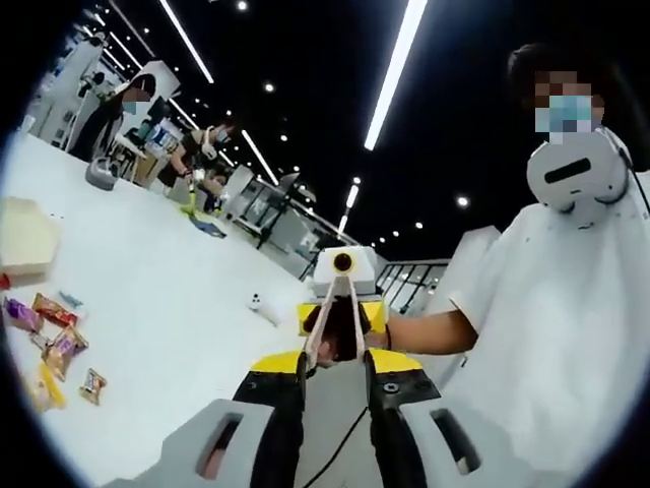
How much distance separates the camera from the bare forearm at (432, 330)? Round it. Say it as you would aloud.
Thirty-four centimetres.
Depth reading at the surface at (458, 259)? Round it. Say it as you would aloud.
Two hundred eighty-three centimetres.
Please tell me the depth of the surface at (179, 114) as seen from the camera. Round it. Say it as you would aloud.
Three hundred sixty-three centimetres.
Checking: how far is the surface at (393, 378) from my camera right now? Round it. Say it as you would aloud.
Seven centimetres.
